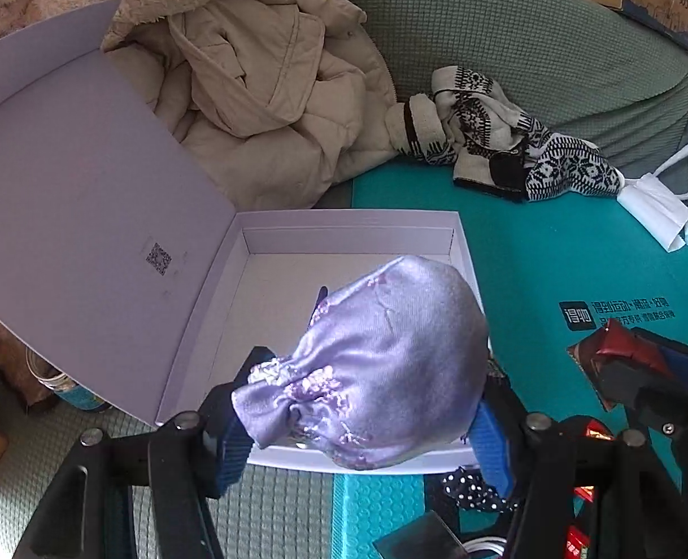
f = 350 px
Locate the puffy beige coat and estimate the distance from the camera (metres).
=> (266,78), 0.418 m
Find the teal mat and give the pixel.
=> (526,260)
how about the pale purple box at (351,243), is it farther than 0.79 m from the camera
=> no
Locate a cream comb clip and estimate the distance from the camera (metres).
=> not in this picture
